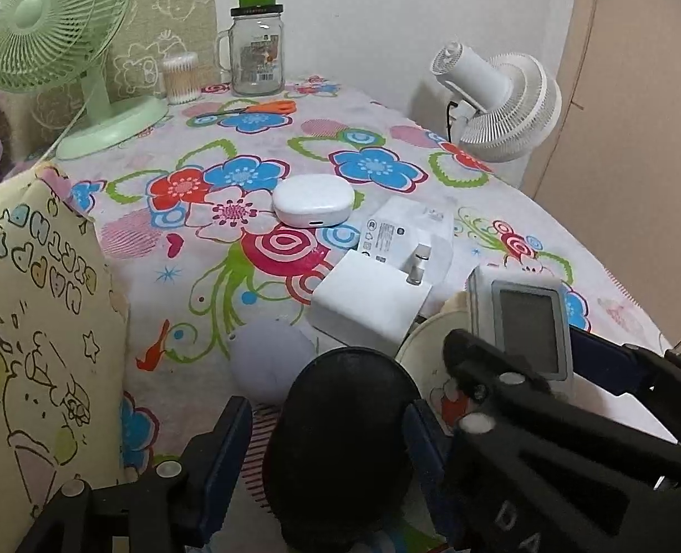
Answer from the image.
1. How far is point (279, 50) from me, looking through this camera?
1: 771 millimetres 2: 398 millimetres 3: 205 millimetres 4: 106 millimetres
2
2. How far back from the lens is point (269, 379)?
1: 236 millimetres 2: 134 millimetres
2
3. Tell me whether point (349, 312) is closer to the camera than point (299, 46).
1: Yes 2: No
1
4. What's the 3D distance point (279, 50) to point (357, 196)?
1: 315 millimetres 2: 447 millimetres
1
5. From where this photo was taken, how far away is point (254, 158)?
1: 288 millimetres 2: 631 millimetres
1
